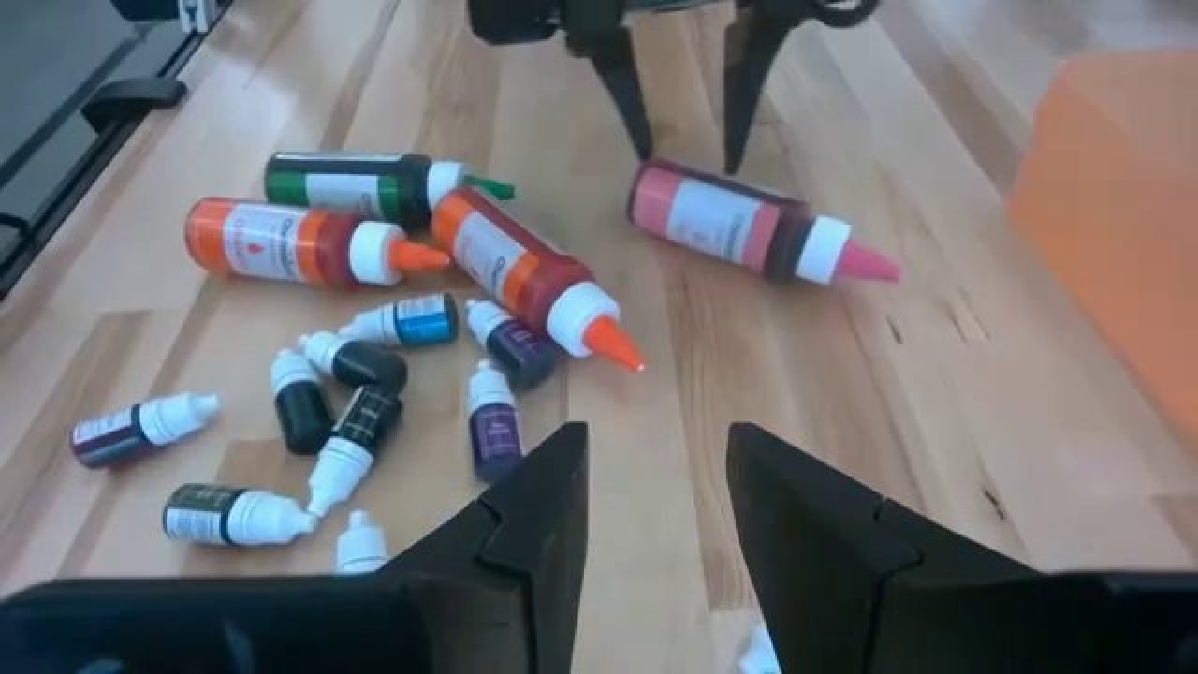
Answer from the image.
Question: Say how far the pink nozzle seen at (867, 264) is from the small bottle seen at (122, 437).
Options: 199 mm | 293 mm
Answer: 293 mm

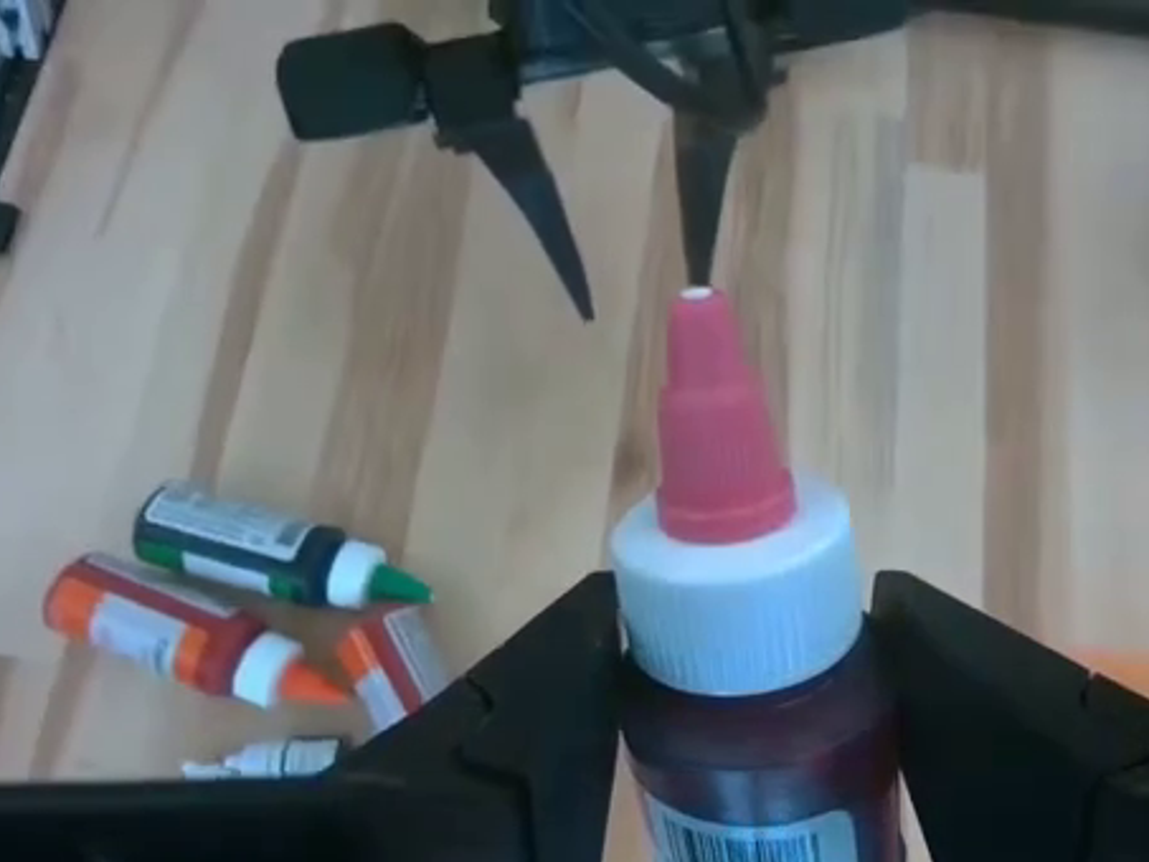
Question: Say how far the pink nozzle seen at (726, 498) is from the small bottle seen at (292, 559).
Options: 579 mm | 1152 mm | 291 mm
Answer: 291 mm

